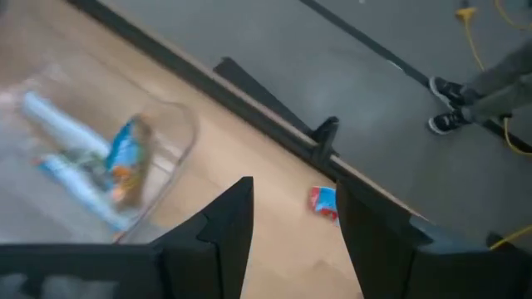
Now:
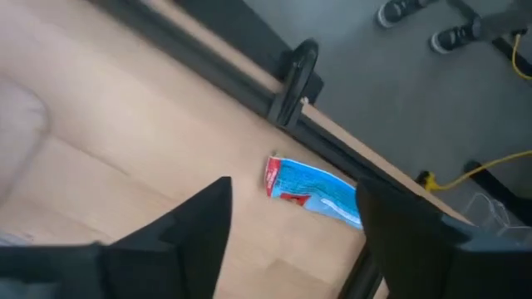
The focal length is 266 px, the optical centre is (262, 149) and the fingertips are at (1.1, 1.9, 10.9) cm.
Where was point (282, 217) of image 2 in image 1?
[323, 229]
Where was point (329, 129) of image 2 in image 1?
[349, 170]
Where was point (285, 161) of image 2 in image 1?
[322, 188]
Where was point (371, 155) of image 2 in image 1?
[379, 189]
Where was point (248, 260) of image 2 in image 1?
[300, 260]
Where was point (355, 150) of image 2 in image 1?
[367, 183]
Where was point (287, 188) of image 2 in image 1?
[325, 206]
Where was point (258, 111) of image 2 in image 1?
[304, 158]
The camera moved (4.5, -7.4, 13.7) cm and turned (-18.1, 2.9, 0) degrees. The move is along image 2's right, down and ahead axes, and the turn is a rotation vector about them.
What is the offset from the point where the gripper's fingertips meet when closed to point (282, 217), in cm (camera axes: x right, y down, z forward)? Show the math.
Match in image 1: (323, 229)
Lens distortion: small
Corrected for the turn = (323, 229) rotated by (18.1, -2.9, 0) degrees = (307, 142)
Disparity in y = 142 − 217 = -75 px
Pixels from centre = 142 − 149 = -7 px
Depth = (focal length × move down − pixels from centre × move ahead) ÷ disparity = (266 × (-7.4) − (-7) × 13.7) ÷ (-75) = (-1968.4 − (-95.9)) ÷ (-75) = -1872.5 ÷ (-75) = 25.0 cm
Right of the camera = (x − centre x) × depth ÷ focal length = (282 − 262) × 25.0 ÷ 266 = 1.9 cm
Down from the camera = (y − centre y) × depth ÷ focal length = (217 − 149) × 25.0 ÷ 266 = 6.4 cm
Offset = (right, down, depth) − fingertips = (1.9, 6.4, 25.0) − (1.1, 1.9, 10.9) = (0.8, 4.5, 14.1) cm
Is that point where the fingertips would close? no
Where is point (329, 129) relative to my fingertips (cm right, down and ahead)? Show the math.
Match in image 1: (349, 170)
Lens distortion: small
Corrected for the turn = (349, 170) rotated by (18.1, -2.9, 0) degrees = (336, 85)
Disparity in y = 85 − 129 = -44 px
Pixels from centre = 85 − 149 = -64 px
Depth = (focal length × move down − pixels from centre × move ahead) ÷ disparity = (266 × (-7.4) − (-64) × 13.7) ÷ (-44) = (-1968.4 − (-876.8)) ÷ (-44) = -1091.6 ÷ (-44) = 24.8 cm
Right of the camera = (x − centre x) × depth ÷ focal length = (329 − 262) × 24.8 ÷ 266 = 6.2 cm
Down from the camera = (y − centre y) × depth ÷ focal length = (129 − 149) × 24.8 ÷ 266 = -1.9 cm
Offset = (right, down, depth) − fingertips = (6.2, -1.9, 24.8) − (1.1, 1.9, 10.9) = (5.1, -3.8, 13.9) cm
Is that point where the fingertips would close? no
